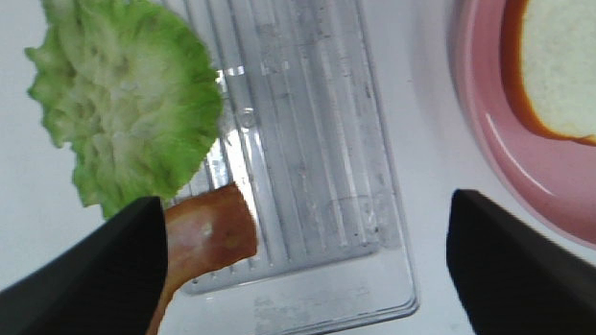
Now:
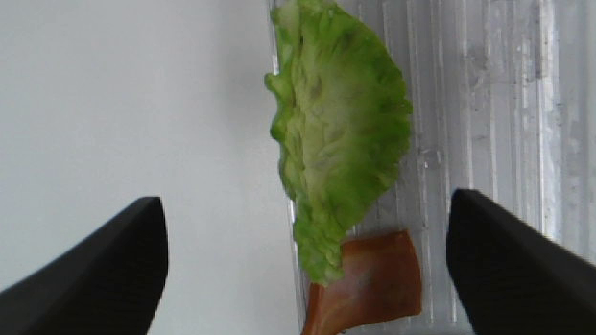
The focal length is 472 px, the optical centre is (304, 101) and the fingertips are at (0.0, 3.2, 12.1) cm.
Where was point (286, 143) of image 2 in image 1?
[59, 106]
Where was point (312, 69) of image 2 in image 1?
[113, 50]
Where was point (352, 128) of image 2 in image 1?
[169, 99]
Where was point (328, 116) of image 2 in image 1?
[142, 90]
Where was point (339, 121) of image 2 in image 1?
[155, 94]
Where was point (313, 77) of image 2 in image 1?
[116, 57]
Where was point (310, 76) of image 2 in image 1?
[112, 56]
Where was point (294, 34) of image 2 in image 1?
[67, 16]
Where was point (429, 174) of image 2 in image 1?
[248, 132]
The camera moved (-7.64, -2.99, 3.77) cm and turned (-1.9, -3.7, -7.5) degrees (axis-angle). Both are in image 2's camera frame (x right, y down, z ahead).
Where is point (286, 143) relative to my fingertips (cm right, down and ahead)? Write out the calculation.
Match in image 1: (59, 106)
Lens distortion: small
Corrected for the turn = (59, 106) rotated by (1.9, 3.7, 7.5) degrees = (99, 61)
Parallax in x = 99 - 286 = -187 px
Pixels from centre = 99 - 304 = -205 px
Depth = (focal length * move right - pixels from centre * move ahead) / parallax = (472 * (-7.64) - (-205) * 3.77) / (-187) = (-3606.08 - (-772.85)) / (-187) = -2833.23 / (-187) = 15.2 cm
Right of the camera = (x - centre x) * depth / focal length = (286 - 304) * 15.2 / 472 = -0.6 cm
Down from the camera = (y - centre y) * depth / focal length = (143 - 101) * 15.2 / 472 = 1.4 cm
Offset = (right, down, depth) - fingertips = (-0.6, 1.4, 15.2) - (0.0, 3.2, 12.1) = (-0.6, -1.8, 3.1) cm
Between the fingers? no
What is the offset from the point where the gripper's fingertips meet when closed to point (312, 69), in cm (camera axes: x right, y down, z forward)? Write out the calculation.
Match in image 1: (113, 50)
Lens distortion: small
Corrected for the turn = (113, 50) rotated by (1.9, 3.7, 7.5) degrees = (156, 13)
Parallax in x = 156 - 312 = -156 px
Pixels from centre = 156 - 304 = -148 px
Depth = (focal length * move right - pixels from centre * move ahead) / parallax = (472 * (-7.64) - (-148) * 3.77) / (-156) = (-3606.08 - (-557.96)) / (-156) = -3048.12 / (-156) = 19.5 cm
Right of the camera = (x - centre x) * depth / focal length = (312 - 304) * 19.5 / 472 = 0.3 cm
Down from the camera = (y - centre y) * depth / focal length = (69 - 101) * 19.5 / 472 = -1.3 cm
Offset = (right, down, depth) - fingertips = (0.3, -1.3, 19.5) - (0.0, 3.2, 12.1) = (0.3, -4.5, 7.4) cm
Between the fingers? no
